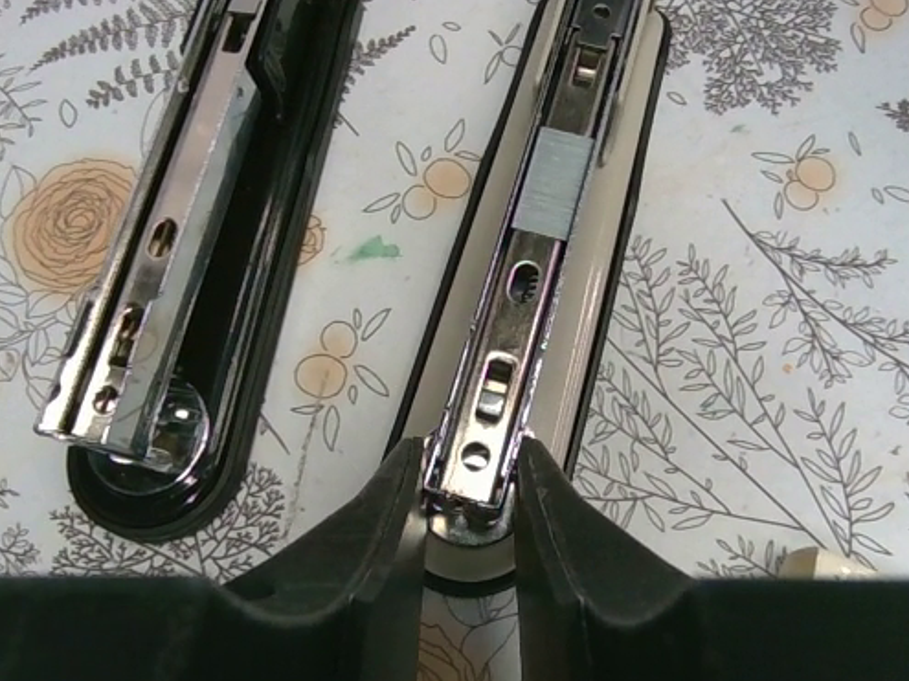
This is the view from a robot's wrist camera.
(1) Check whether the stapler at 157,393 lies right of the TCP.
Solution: No.
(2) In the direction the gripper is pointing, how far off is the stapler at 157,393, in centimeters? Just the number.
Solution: 1.1
